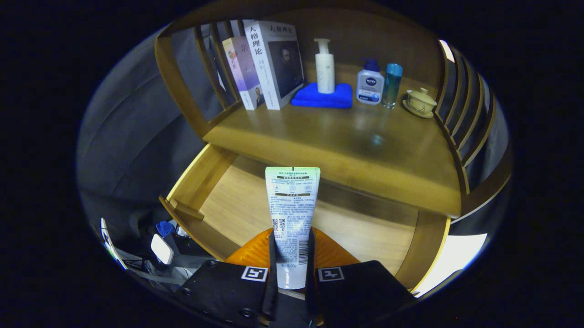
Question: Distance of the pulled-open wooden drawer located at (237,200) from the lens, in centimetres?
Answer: about 31.0 cm

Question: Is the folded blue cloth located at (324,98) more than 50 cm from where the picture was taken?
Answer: no

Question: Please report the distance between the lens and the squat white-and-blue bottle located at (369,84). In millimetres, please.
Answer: about 241 mm

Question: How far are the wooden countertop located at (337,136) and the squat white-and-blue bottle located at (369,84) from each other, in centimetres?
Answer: about 17.5 cm

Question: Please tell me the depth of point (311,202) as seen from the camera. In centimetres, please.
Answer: about 10.6 cm

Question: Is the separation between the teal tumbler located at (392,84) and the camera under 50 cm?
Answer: yes

